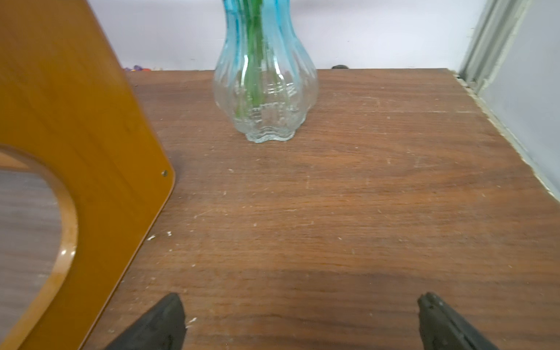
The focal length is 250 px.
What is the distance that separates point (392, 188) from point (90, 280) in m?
0.243

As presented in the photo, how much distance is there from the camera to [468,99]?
31.5 centimetres

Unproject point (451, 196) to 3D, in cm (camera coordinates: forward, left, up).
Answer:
(21.8, -16.1, -1.8)

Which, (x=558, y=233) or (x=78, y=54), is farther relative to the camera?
(x=558, y=233)

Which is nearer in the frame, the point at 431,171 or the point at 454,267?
the point at 454,267

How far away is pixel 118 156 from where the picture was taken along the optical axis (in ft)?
0.590

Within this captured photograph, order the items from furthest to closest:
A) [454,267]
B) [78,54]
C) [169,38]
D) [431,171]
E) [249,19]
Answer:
[169,38] > [431,171] > [249,19] > [454,267] > [78,54]

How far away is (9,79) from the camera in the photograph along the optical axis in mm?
119

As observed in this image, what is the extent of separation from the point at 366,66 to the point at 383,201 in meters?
0.280

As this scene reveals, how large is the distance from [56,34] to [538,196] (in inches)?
14.69

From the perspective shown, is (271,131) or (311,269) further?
(271,131)

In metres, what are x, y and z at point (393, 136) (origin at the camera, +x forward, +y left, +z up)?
(0.277, -0.134, 0.042)

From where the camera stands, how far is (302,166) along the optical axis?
0.845ft

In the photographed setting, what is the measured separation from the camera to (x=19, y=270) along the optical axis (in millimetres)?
207

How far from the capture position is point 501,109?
1.169 ft

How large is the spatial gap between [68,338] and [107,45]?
169mm

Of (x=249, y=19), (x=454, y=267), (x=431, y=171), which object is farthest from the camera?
(x=431, y=171)

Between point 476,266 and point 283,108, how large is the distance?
0.691 feet

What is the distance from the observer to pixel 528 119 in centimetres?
30.8

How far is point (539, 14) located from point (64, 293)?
21.31 inches

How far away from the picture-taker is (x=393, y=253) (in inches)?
7.42

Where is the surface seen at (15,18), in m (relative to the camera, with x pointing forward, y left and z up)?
(0.119, 0.119, 0.066)

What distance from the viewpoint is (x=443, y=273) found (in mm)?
175
